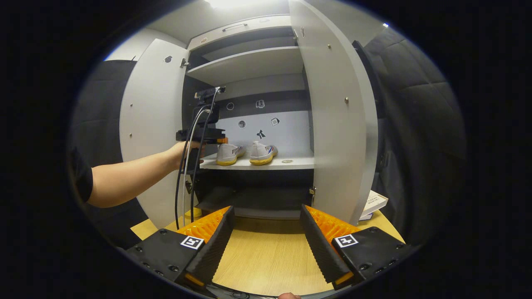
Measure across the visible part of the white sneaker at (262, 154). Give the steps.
Actual size ≈ 6.6 cm
Opposite edges: (251, 151), (272, 157)
Size in pixels = √((272 - 251)² + (157 - 151)²) = 22 px
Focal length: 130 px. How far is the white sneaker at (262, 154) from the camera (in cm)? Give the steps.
Depth = focal length · actual size / size in pixels = 130 · 6.6 / 22 = 39.0 cm
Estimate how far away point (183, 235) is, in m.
0.064
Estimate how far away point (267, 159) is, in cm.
39.1
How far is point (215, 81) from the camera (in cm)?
55.3
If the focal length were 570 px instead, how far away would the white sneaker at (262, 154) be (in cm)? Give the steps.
Depth = focal length · actual size / size in pixels = 570 · 6.6 / 22 = 171.0 cm
